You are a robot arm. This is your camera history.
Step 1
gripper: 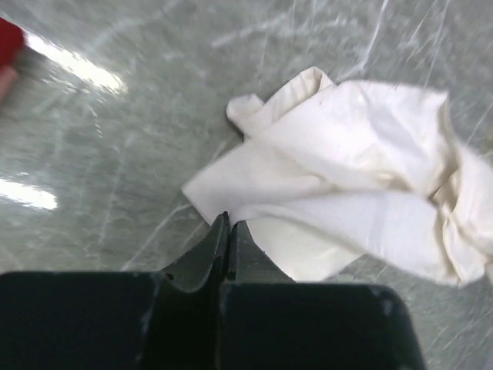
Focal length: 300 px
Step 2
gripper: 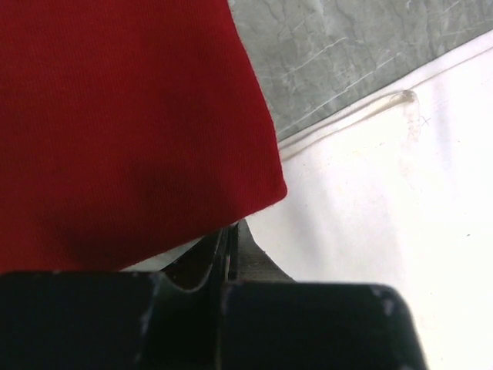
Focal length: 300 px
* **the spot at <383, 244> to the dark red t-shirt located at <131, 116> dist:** 18 cm.
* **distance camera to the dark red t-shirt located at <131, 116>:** 8 cm.
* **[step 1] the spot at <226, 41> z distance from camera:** 27 cm.
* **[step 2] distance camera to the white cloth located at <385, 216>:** 19 cm.
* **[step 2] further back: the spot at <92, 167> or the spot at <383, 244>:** The spot at <383, 244>.
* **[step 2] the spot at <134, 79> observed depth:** 8 cm.
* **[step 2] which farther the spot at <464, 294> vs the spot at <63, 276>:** The spot at <464, 294>.
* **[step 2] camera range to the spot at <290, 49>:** 14 cm.
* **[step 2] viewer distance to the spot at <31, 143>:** 7 cm.
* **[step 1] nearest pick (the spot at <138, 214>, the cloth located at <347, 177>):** The spot at <138, 214>.
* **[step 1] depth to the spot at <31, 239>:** 23 cm.
